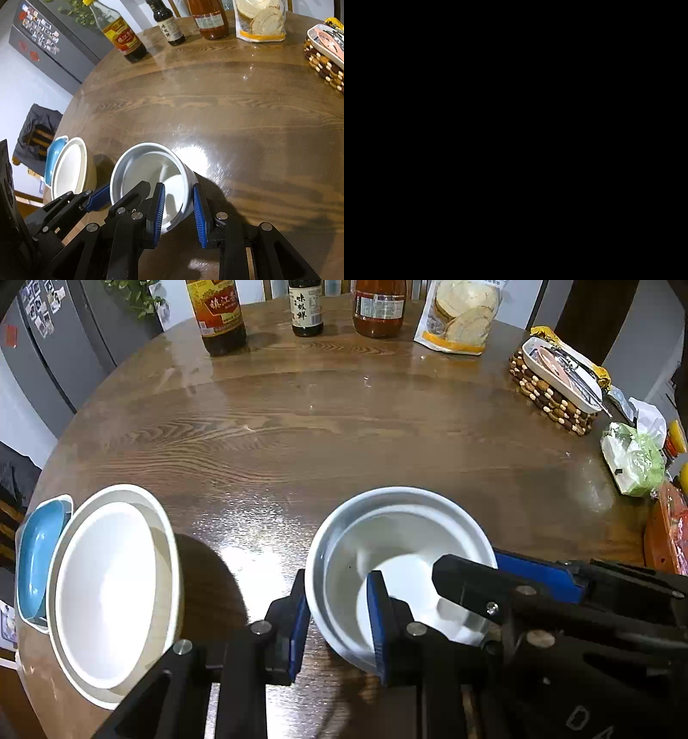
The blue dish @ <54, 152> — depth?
35.5 cm.
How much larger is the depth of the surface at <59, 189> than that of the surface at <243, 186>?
7.3 cm.
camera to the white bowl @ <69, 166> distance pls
23.2 cm.
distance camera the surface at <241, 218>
13.3 cm.
